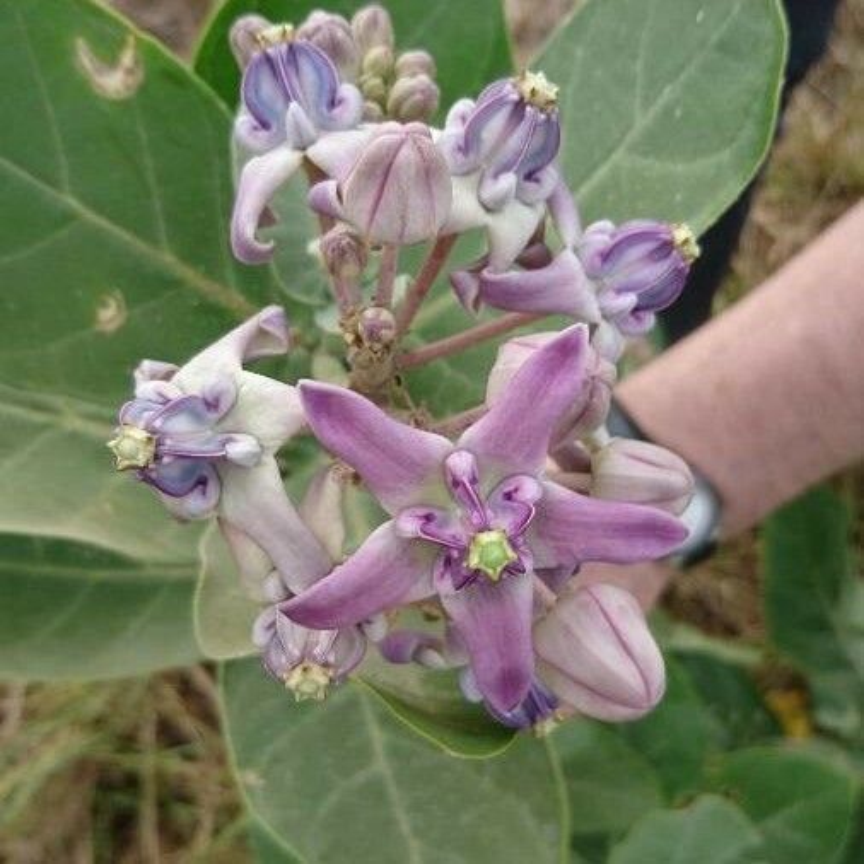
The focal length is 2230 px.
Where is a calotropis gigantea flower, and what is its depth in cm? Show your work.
Pixel: (472, 518)
Opposite edges: (284, 607), (673, 518)
Size in the image = √((673 - 284)² + (607 - 518)²) = 399 px
Real size ≈ 4.2 cm
Depth = focal length × real size / size in the image = 2230 × 4.2 / 399 = 23.5 cm
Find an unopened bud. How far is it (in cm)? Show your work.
Pixel: (600, 654)
Opposite edges: (562, 596), (642, 714)
Size in the image = √((642 - 562)² + (714 - 596)²) = 143 px
Real size ≈ 1.6 cm
Depth = focal length × real size / size in the image = 2230 × 1.6 / 143 = 25.0 cm
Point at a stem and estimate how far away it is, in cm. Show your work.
Pixel: (467, 338)
Opposite edges: (398, 364), (540, 315)
Size in the image = √((540 - 398)² + (364 - 315)²) = 150 px
Real size ≈ 1.8 cm
Depth = focal length × real size / size in the image = 2230 × 1.8 / 150 = 26.8 cm
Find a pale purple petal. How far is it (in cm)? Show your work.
Pixel: (598, 530)
Opposite edges: (531, 526), (685, 537)
Size in the image = √((685 - 531)² + (537 - 526)²) = 154 px
Real size ≈ 1.6 cm
Depth = focal length × real size / size in the image = 2230 × 1.6 / 154 = 23.2 cm
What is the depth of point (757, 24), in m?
0.30
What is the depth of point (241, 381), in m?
0.24
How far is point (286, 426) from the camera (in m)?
0.24
